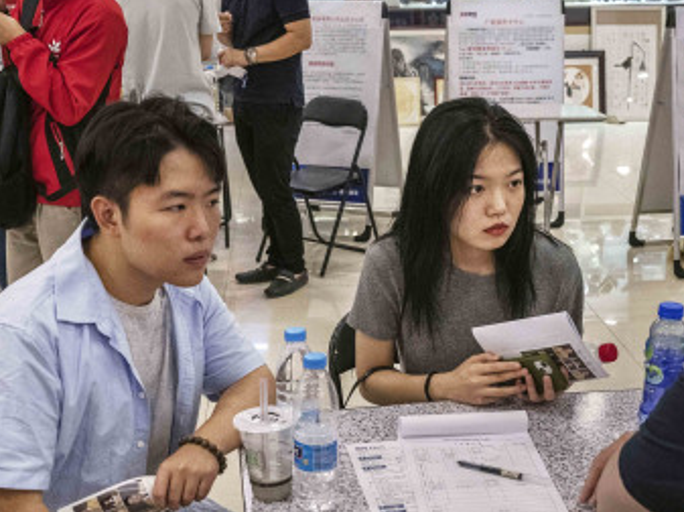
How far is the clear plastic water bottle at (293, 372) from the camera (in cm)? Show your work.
Edges: (298, 326), (281, 406)
Actual size parallel to the image plane ≈ 17.4 cm
Apparent size = √((298 - 281)² + (406 - 326)²) = 82 px
Focal length ≈ 1030 px
Distance from the camera = focal length · actual size / apparent size = 1030 · 17.4 / 82 = 218.6 cm
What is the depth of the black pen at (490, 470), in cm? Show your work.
Edges: (457, 462), (524, 478)
Actual size parallel to the image plane ≈ 12.4 cm
Apparent size = √((524 - 457)² + (478 - 462)²) = 69 px
Distance from the camera = focal length · actual size / apparent size = 1030 · 12.4 / 69 = 185.1 cm
